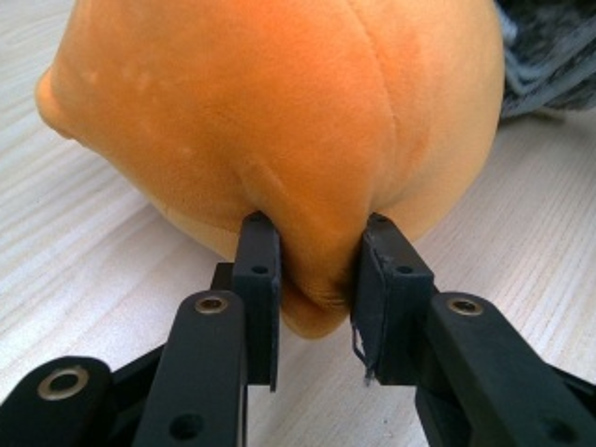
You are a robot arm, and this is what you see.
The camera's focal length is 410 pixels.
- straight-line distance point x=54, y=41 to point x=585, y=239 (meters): 0.283
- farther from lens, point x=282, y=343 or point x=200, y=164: point x=282, y=343
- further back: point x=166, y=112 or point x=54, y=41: point x=54, y=41
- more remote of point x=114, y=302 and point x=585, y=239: point x=585, y=239
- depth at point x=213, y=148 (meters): 0.083
